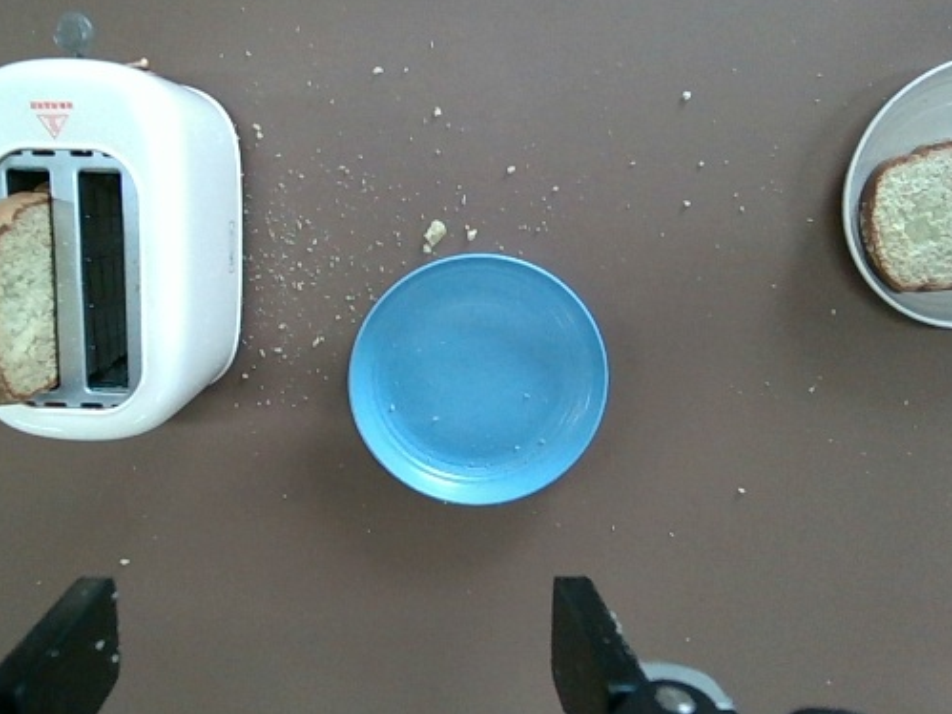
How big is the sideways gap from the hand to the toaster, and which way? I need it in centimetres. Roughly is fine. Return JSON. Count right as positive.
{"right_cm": -12}

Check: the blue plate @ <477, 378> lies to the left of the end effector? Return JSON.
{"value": false}

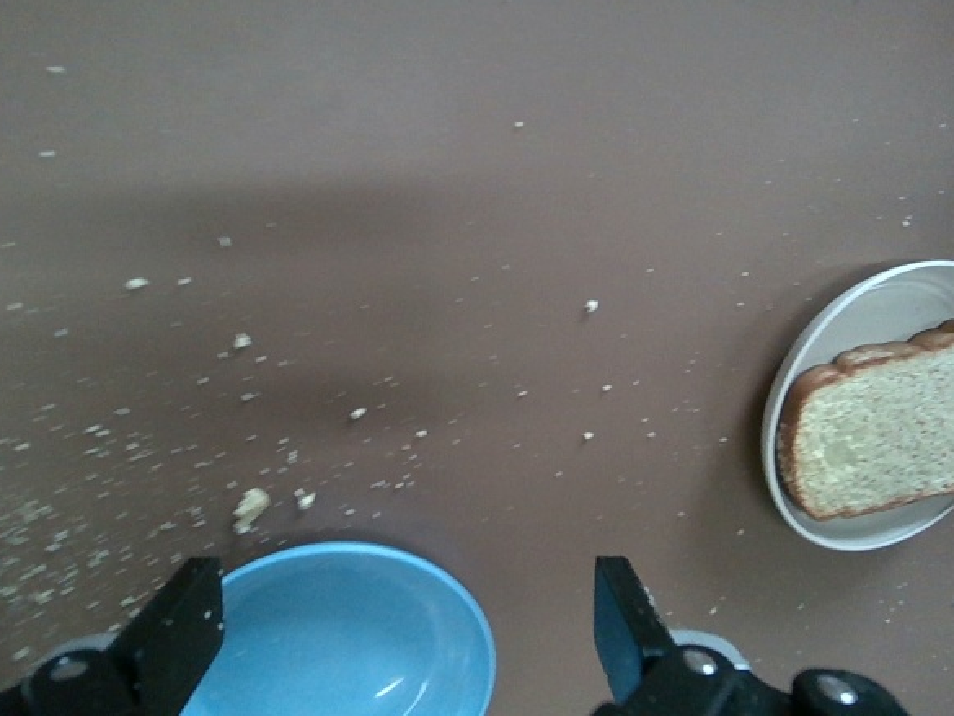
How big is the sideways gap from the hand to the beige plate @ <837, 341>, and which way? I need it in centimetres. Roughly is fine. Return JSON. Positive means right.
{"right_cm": 25}

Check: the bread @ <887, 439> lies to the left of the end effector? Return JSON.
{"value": false}

